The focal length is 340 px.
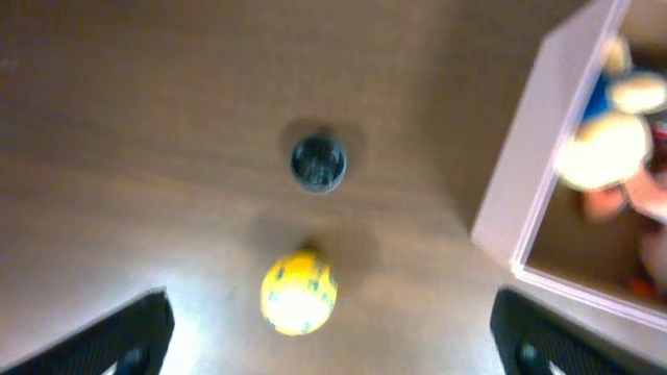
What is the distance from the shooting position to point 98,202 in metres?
0.368

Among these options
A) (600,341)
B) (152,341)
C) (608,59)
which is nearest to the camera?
(600,341)

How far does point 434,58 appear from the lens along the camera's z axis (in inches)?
12.11

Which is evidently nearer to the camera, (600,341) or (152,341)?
(600,341)

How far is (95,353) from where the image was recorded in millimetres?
66

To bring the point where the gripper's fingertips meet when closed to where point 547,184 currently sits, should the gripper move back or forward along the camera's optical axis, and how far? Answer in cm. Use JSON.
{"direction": "forward", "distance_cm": 11.3}

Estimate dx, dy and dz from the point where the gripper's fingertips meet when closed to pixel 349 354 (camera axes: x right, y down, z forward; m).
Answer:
(0.016, 0.132, 0.241)

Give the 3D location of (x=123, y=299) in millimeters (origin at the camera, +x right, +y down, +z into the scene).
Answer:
(-234, 123, 370)

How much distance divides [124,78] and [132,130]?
0.183 ft

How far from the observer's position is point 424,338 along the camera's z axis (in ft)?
1.064

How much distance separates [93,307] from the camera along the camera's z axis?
1.237 ft

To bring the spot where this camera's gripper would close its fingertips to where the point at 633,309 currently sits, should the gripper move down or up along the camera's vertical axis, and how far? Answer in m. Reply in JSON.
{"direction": "down", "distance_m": 0.039}

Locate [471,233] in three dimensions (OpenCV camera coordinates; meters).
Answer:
(0.126, 0.042, 0.311)

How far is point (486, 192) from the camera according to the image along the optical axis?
308 mm

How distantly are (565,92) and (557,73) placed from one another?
35mm

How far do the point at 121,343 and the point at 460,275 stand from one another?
29.6 centimetres

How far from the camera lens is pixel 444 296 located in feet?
1.047

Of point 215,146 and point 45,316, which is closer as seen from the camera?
point 215,146

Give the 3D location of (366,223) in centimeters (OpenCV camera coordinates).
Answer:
(3.0, 3.4, 32.6)

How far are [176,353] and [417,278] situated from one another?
10.67 inches

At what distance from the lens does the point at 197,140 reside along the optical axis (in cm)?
34.7

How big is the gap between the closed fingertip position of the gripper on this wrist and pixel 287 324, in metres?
0.203

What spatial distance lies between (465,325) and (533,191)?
0.535 ft

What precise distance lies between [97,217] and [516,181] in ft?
1.365

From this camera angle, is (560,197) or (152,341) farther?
(560,197)

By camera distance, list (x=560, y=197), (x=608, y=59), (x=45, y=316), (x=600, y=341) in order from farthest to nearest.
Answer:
(x=45, y=316), (x=560, y=197), (x=608, y=59), (x=600, y=341)

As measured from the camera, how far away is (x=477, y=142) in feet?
1.005
